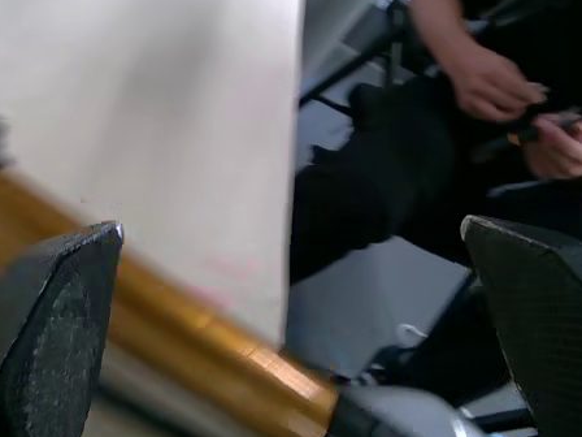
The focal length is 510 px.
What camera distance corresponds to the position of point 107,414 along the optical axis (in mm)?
158

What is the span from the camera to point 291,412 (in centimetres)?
17.2

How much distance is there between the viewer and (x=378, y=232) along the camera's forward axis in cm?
84.3

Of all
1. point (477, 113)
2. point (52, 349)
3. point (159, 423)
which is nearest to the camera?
point (52, 349)

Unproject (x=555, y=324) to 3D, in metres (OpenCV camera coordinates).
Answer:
(0.038, 0.015, 0.079)

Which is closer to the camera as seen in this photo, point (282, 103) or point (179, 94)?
point (179, 94)

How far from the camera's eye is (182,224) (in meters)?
0.218

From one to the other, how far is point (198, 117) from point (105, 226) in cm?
18.1

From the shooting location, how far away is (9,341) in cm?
5.8

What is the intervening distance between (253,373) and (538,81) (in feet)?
2.541

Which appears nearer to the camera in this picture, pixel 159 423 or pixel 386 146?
pixel 159 423

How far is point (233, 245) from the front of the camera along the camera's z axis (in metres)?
0.231

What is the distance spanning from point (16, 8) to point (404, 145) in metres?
0.708

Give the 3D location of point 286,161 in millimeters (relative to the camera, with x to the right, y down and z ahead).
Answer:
(-3, -33, 295)

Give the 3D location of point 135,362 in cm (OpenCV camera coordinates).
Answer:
(-5.1, 4.6, 16.6)

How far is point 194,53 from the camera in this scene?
0.982 ft

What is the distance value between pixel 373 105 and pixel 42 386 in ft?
2.871

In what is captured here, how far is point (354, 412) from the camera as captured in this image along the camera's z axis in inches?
7.26

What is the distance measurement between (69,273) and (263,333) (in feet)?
0.482

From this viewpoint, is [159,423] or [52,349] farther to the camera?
[159,423]

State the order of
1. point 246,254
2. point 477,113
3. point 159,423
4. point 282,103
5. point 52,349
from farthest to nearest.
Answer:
point 477,113 > point 282,103 > point 246,254 > point 159,423 > point 52,349

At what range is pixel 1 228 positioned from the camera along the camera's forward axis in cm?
15.5
